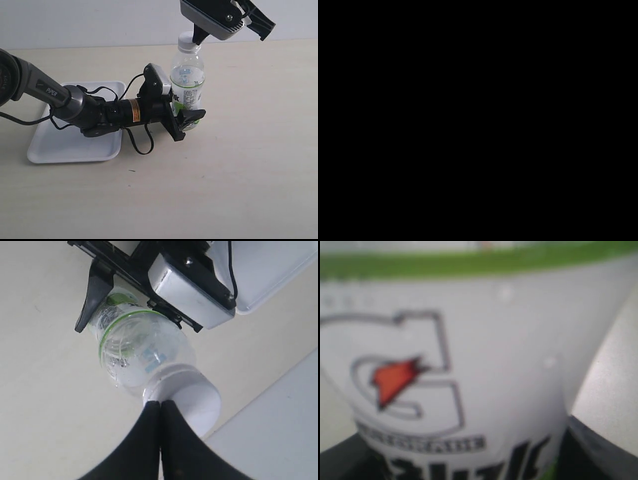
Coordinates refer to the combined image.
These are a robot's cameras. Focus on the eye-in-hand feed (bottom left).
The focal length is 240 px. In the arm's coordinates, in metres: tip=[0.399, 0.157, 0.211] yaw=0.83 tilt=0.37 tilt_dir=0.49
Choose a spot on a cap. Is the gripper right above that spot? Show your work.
Cap: at (196, 400)
Where the gripper would land: (138, 377)
Error right in the image ≈ 0.018 m
Error up in the image ≈ 0.007 m (as if seen from straight overhead; perspective puts the point's pixel below the landing spot)
Image right, in the arm's axes = (cos(yaw), sin(yaw)) = (cos(0.83), sin(0.83)) = (0.675, 0.738)
Image up, in the arm's axes = (-sin(yaw), cos(yaw)) = (-0.738, 0.675)
Move = error right × image right + error up × image up = 0.018 × (0.675, 0.738) + 0.007 × (-0.738, 0.675) = (0.007, 0.018) m
New position = tip + move = (0.399, 0.157) + (0.007, 0.018) = (0.406, 0.175) m
Distance to move = √(0.007² + 0.018²) = 0.019 m
Lined up (within 0.02 m)? 0.019 < 0.02, so yes
